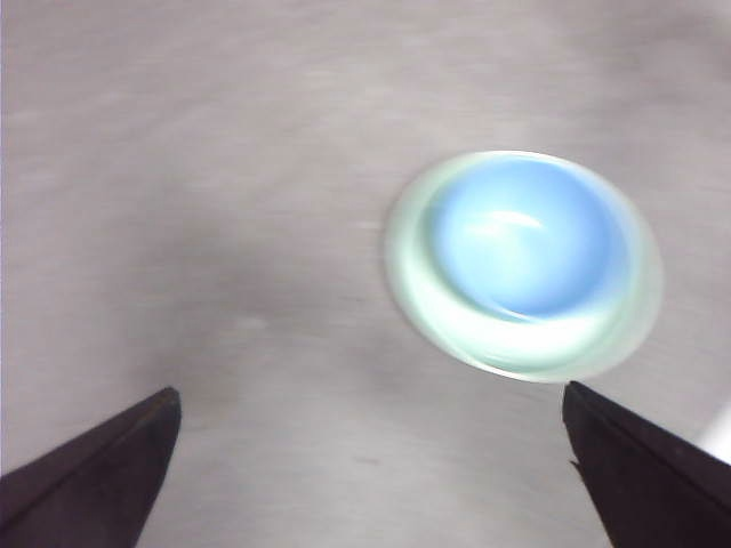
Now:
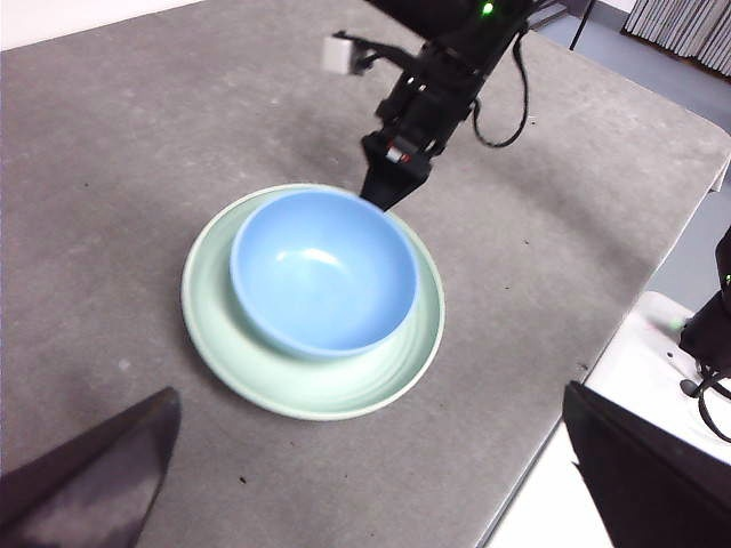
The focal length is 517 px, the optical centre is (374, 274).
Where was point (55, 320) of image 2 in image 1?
[181, 269]
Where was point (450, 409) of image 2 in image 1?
hidden
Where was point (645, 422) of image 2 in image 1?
on the gripper
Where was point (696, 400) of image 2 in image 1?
out of view
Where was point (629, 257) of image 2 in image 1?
out of view
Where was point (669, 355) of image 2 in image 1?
out of view
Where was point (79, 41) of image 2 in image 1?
out of view
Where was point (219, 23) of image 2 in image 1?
out of view
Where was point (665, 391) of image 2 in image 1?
out of view
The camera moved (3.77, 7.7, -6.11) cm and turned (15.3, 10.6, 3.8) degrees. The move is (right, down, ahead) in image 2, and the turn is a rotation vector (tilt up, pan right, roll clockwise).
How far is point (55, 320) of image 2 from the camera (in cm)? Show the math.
In image 1: (181, 269)
Lens distortion: small
With the camera's turn undone = (181, 269) rotated by (-15.3, -10.6, -3.8) degrees = (56, 435)
Disparity in y = 435 - 320 = 115 px
Pixels from centre = 435 - 274 = 161 px
Depth = (focal length · move down - pixels from centre · move ahead) / disparity = (517 · 7.7 - 161 · (-6.11)) / 115 = (3980.9 - (-983.71)) / 115 = 4964.61 / 115 = 43.2 cm
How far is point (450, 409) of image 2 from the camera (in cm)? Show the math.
In image 1: hidden, so can't triangulate
Estimated depth ≈ 43.7 cm
